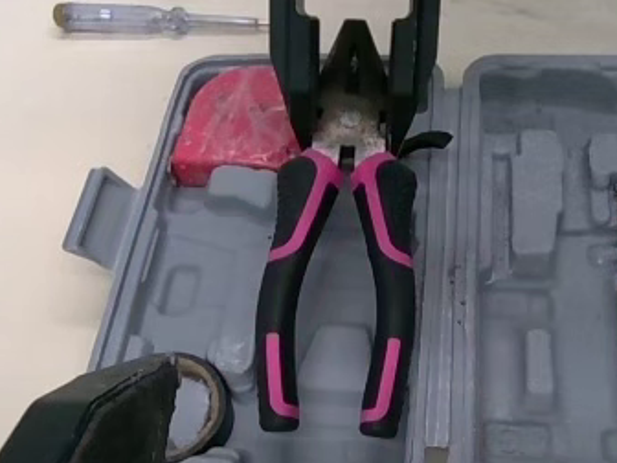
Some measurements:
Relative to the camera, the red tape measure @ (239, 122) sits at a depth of 31.8cm.
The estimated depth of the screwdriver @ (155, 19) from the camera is 39.6cm.
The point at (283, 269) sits 23.9cm from the camera.
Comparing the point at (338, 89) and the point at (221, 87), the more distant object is the point at (221, 87).
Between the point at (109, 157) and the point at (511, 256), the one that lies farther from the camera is the point at (109, 157).
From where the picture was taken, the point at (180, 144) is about 31.5cm away.
